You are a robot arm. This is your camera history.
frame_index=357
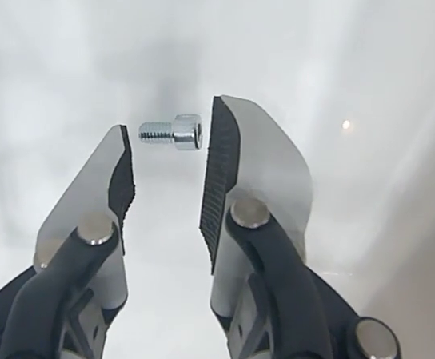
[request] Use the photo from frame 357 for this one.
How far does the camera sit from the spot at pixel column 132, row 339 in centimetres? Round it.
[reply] 25 cm
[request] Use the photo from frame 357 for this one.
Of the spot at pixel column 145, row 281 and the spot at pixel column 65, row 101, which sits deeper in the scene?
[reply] the spot at pixel column 145, row 281
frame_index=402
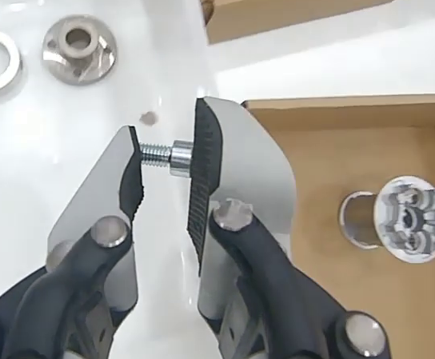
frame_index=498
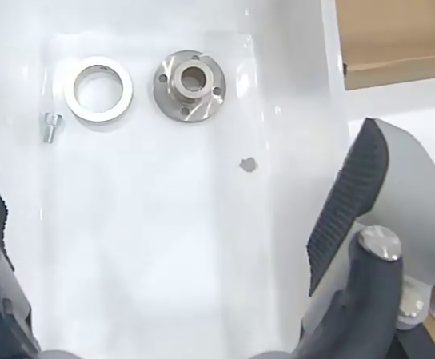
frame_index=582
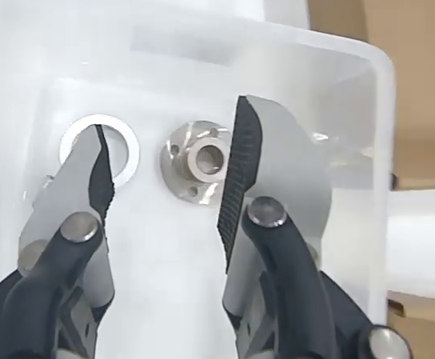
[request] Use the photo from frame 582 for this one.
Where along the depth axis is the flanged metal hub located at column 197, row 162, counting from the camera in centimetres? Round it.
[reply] 26 cm
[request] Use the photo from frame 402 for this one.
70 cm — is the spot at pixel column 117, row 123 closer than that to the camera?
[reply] yes
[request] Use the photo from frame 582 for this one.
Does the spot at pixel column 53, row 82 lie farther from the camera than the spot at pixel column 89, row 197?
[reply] yes
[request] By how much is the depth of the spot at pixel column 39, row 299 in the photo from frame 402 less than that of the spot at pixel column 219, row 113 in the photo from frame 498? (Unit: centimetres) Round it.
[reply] 23 cm
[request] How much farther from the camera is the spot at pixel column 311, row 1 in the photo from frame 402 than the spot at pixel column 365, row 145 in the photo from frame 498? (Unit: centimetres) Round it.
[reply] 20 cm
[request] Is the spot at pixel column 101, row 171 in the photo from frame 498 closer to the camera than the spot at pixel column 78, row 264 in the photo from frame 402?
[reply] no
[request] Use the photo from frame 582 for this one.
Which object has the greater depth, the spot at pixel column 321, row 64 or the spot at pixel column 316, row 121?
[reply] the spot at pixel column 316, row 121
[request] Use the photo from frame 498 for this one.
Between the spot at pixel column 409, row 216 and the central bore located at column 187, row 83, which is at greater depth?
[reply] the central bore located at column 187, row 83
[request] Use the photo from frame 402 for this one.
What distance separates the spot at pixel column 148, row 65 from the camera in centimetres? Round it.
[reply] 30 cm
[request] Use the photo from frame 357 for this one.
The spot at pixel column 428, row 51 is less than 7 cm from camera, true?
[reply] no
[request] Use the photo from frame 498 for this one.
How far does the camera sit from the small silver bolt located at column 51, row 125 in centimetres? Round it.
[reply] 28 cm
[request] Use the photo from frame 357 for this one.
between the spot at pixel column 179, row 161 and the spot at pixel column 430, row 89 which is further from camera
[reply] the spot at pixel column 179, row 161
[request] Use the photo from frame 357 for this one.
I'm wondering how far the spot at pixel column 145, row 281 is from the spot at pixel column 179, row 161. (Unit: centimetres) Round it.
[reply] 8 cm
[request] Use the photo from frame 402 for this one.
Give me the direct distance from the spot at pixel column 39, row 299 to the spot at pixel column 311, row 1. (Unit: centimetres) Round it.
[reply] 30 cm
